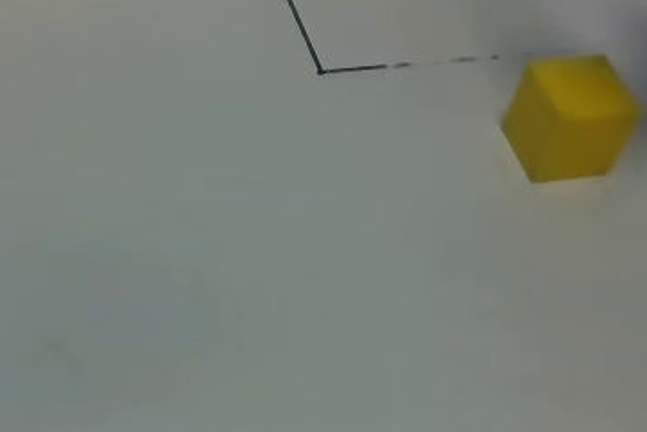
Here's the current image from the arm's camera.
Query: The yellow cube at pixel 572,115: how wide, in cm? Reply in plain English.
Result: Edge to edge, the yellow cube at pixel 572,115 spans 6.0cm.
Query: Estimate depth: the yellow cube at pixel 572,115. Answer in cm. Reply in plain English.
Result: The camera sees the yellow cube at pixel 572,115 at a depth of 47.9cm.
